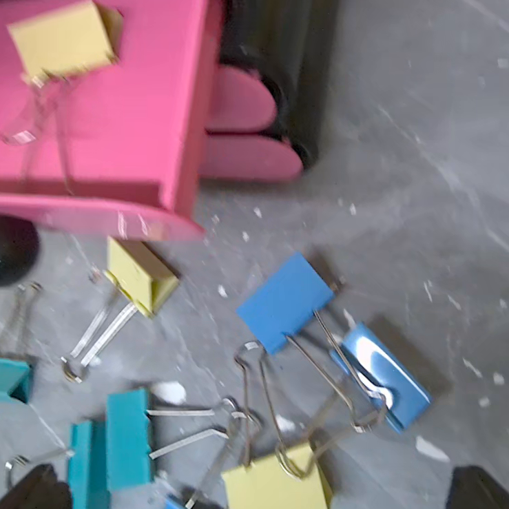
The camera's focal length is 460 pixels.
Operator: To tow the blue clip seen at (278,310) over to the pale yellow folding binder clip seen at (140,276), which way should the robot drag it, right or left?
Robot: left
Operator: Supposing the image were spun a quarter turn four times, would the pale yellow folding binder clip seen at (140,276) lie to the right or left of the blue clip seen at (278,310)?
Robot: left
